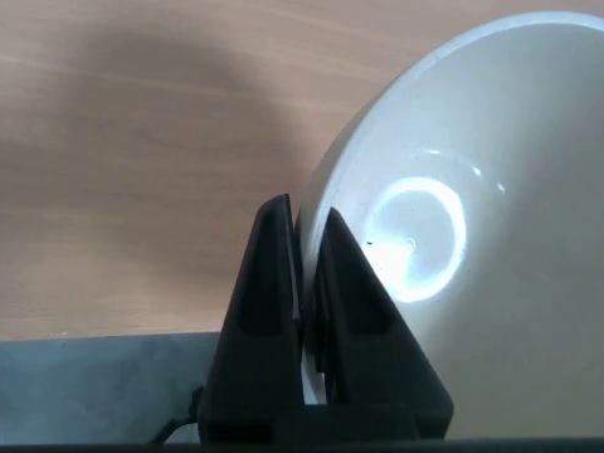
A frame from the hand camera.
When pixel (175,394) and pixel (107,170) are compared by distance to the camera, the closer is pixel (107,170).
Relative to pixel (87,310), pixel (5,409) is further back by 0.57 metres.
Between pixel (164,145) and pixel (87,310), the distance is 0.09 metres.
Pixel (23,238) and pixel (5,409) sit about 0.82 metres from each other.
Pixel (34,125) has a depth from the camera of 0.19 metres.
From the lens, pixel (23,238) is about 0.17 metres away.
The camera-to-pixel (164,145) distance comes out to 0.22 metres.
